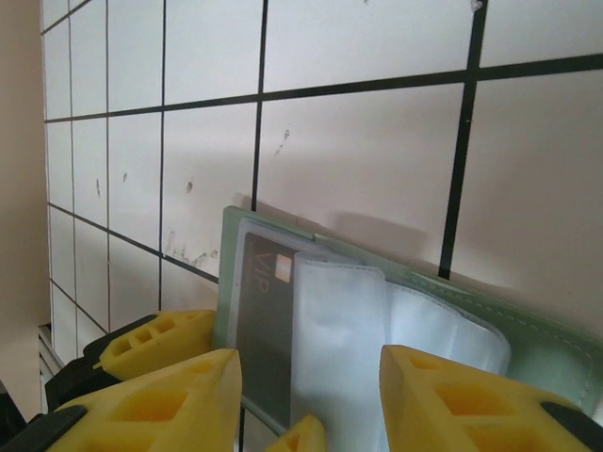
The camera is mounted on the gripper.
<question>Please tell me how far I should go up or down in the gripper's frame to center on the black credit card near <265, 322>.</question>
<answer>Move 4.4 cm down.</answer>
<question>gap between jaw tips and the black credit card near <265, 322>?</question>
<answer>My estimate: 8.4 cm.</answer>
